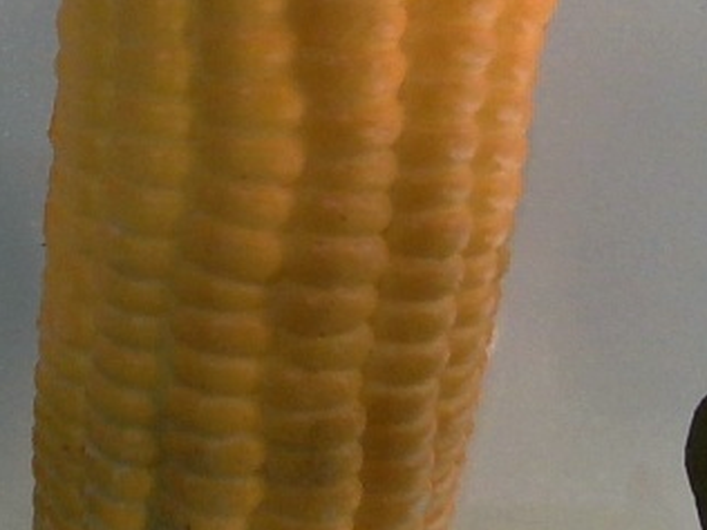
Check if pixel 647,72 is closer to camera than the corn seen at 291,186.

No.

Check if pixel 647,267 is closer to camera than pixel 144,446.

No.

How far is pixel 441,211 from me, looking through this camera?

Approximately 7.9 centimeters.

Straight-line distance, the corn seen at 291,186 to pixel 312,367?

Approximately 1.6 centimeters.

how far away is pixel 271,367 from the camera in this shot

Approximately 7.9 centimeters.

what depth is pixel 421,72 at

Approximately 7.4 centimeters.

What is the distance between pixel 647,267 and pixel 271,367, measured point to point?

Approximately 7.5 centimeters.

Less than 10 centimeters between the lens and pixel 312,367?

Yes.

